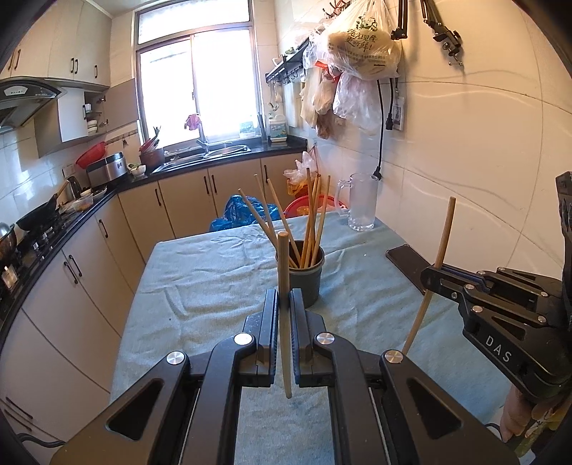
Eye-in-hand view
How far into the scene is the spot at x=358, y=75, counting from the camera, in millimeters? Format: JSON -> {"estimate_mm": 522}
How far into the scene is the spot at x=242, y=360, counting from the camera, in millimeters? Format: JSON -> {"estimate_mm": 68}
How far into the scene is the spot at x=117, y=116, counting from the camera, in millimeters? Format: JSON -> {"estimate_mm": 1317}
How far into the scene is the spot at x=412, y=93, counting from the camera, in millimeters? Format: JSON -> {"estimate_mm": 476}
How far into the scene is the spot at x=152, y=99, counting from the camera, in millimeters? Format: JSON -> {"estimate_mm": 1448}
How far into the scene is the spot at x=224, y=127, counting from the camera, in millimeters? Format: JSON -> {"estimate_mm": 1769}
